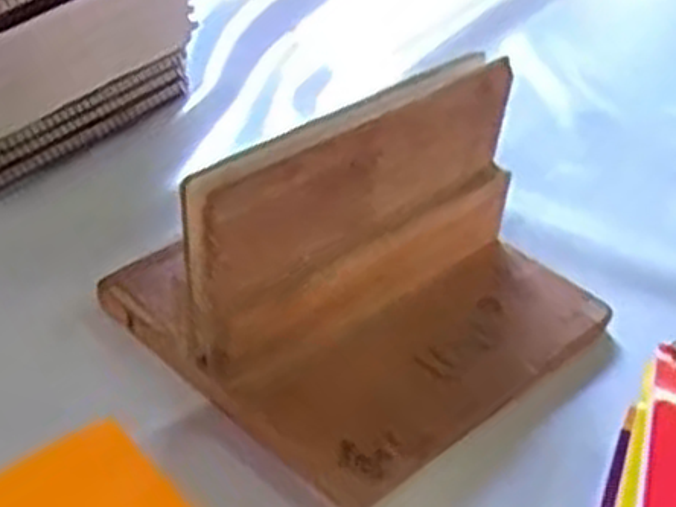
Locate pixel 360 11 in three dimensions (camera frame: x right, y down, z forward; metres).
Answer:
(0.017, -0.196, 0.889)

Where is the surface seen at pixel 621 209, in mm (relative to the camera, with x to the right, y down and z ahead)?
(178, -27, 694)

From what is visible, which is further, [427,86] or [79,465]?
[427,86]

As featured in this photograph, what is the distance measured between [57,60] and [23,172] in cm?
8.2

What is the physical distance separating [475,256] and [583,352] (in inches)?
3.22

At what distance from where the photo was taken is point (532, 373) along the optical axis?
0.573 meters

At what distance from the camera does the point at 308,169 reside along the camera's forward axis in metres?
0.507

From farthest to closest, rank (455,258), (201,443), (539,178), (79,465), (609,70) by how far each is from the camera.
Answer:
(609,70) → (539,178) → (455,258) → (201,443) → (79,465)

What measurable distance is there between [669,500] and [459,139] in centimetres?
22.1

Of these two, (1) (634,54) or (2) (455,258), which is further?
(1) (634,54)

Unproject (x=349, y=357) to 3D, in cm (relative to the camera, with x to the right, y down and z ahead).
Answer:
(0.6, 5.5, 56.3)

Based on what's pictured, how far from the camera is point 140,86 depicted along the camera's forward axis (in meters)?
0.719

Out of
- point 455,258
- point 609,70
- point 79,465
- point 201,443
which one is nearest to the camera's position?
point 79,465

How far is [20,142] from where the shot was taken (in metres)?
0.657

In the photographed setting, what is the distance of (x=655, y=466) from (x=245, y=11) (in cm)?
54.5

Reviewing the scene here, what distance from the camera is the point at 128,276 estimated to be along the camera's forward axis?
59.9 cm

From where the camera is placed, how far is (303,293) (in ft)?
1.773

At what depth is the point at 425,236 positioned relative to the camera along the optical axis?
1.942ft

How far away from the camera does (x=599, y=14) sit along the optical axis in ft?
2.880

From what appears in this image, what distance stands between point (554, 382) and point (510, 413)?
34mm

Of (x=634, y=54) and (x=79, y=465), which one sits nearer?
(x=79, y=465)

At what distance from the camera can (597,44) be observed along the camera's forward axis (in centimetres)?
84.3
